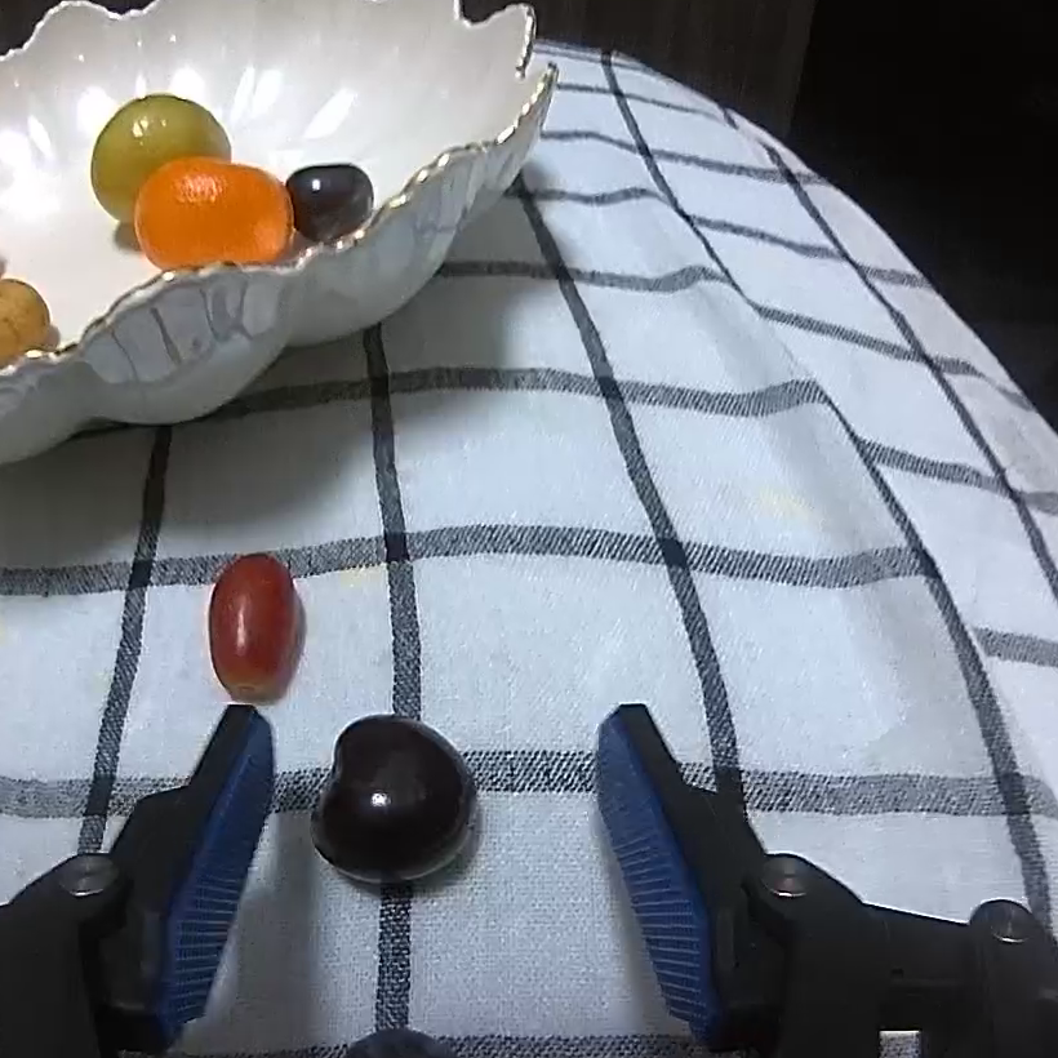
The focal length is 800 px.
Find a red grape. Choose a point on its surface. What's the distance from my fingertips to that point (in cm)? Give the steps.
Where the fingertips would meet: pixel (440, 730), depth: about 12.9 cm
Red grape: pixel (253, 643), depth: about 14.8 cm
Ahead = object depth - fingertip depth = 14.8 - 12.9 = 1.9 cm
Right of the fingertips: about -3.6 cm
Down from the fingertips: about -1.1 cm
Total distance = sqrt(ahead^2 + right^2 + down^2) = sqrt(1.9^2 + (-3.6)^2 + (-1.1)^2) = 4.2 cm
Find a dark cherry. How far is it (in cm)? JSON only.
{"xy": [395, 814], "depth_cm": 11.7}
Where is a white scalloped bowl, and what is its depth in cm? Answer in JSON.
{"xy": [218, 343], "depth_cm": 14.9}
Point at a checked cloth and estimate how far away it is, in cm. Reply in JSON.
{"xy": [747, 550], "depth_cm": 16.7}
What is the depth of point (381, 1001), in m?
0.11
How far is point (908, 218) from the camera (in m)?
0.55
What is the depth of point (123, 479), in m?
0.19
